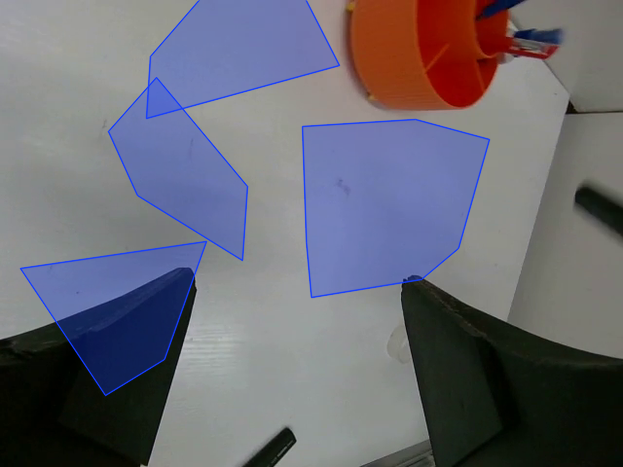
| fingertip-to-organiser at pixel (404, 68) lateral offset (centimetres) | 8.5 to the right |
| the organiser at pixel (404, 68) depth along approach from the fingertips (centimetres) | 24.4 |
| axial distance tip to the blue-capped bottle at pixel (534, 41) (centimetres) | 26.4 |
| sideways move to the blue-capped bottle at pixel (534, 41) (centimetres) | 20.0 to the right |
